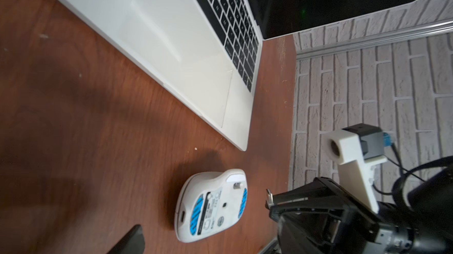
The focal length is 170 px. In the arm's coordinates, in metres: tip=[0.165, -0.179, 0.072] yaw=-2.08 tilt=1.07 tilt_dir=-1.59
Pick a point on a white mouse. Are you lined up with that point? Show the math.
White mouse: pixel (211, 204)
Where the gripper would land, going straight down: (142, 201)
Offset right in the image ≈ 0.052 m
Offset up in the image ≈ -0.015 m
Image right, in the arm's axes = (cos(yaw), sin(yaw)) = (cos(-2.08), sin(-2.08)) = (-0.487, -0.873)
Image up, in the arm's axes = (-sin(yaw), cos(yaw)) = (0.873, -0.487)
Move = offset right × image right + offset up × image up = 0.052 × (-0.487, -0.873) + (-0.015) × (0.873, -0.487) = (-0.038, -0.038) m
New position = tip + move = (0.165, -0.179) + (-0.038, -0.038) = (0.127, -0.217) m
Length of the move = √((-0.038)² + (-0.038)²) = 0.054 m
Lined up (within 0.02 m)? 0.054 ≥ 0.02, so no
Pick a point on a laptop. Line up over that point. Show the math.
Laptop: pixel (189, 25)
Where the gripper would land, going straight down: (142, 201)
Offset right in the image ≈ 0.046 m
Offset up in the image ≈ 0.138 m
Image right, in the arm's axes = (cos(yaw), sin(yaw)) = (cos(-2.08), sin(-2.08)) = (-0.487, -0.873)
Image up, in the arm's axes = (-sin(yaw), cos(yaw)) = (0.873, -0.487)
Move = offset right × image right + offset up × image up = 0.046 × (-0.487, -0.873) + 0.138 × (0.873, -0.487) = (0.098, -0.107) m
New position = tip + move = (0.165, -0.179) + (0.098, -0.107) = (0.263, -0.286) m
Length of the move = √(0.098² + (-0.107)²) = 0.145 m
Lined up to begin with (within 0.02 m)? 0.145 ≥ 0.02, so no
